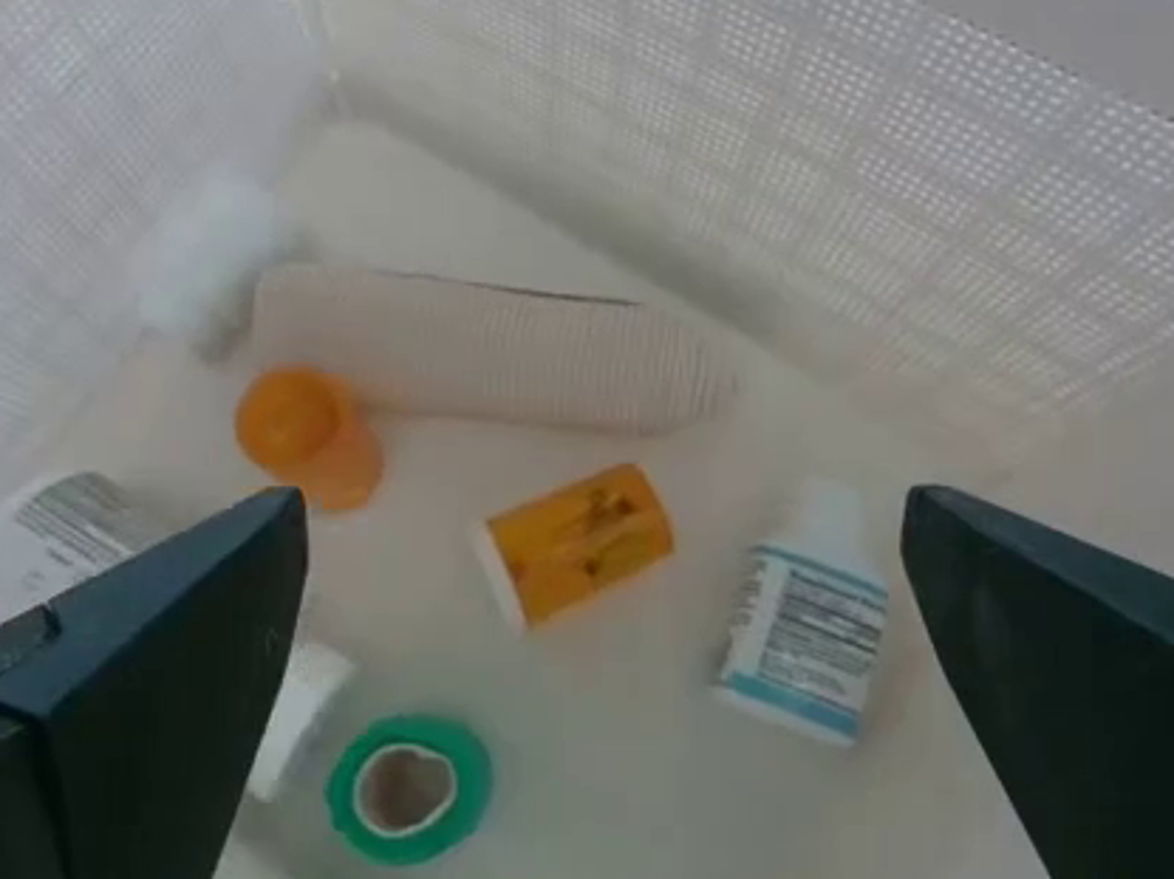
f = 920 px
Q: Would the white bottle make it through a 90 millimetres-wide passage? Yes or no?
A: yes
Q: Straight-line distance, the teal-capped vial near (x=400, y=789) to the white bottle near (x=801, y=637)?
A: The real-world distance between the teal-capped vial and the white bottle is approximately 148 millimetres.
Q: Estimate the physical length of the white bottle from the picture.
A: In the real world, the longest dimension of the white bottle is about 89 millimetres.
